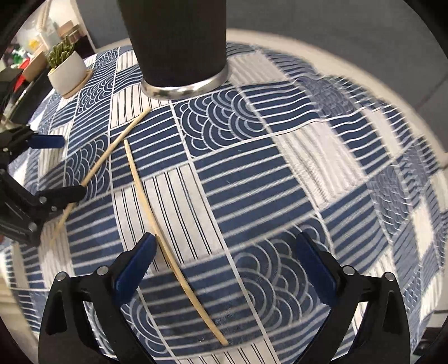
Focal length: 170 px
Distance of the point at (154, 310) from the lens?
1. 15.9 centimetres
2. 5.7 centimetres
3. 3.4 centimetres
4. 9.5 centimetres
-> 4
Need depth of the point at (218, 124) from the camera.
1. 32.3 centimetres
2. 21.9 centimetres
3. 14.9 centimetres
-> 3
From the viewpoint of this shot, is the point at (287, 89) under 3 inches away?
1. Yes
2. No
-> 2
